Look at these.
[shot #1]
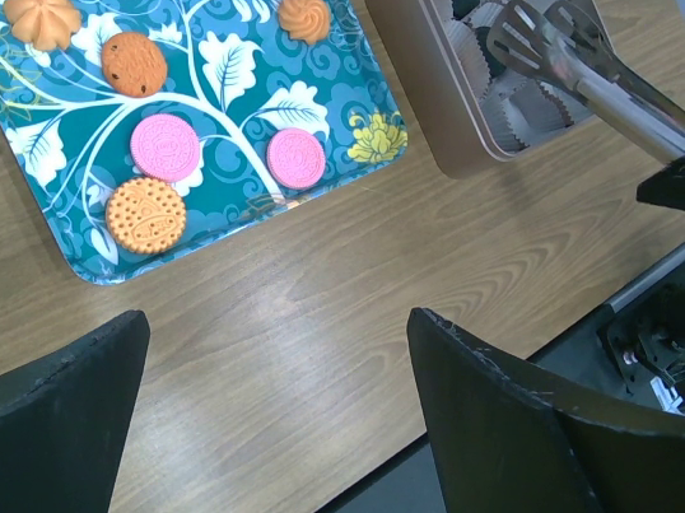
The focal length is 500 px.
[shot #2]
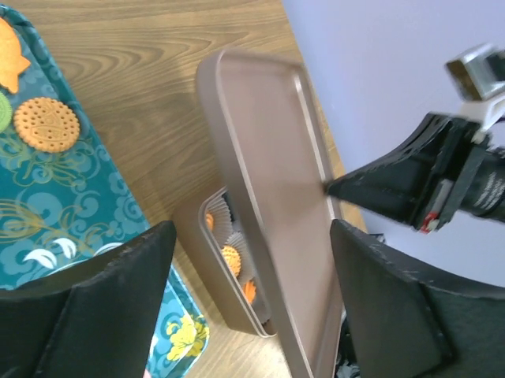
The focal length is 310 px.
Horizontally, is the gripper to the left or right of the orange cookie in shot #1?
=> right
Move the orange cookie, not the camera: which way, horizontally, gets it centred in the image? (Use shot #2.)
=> right
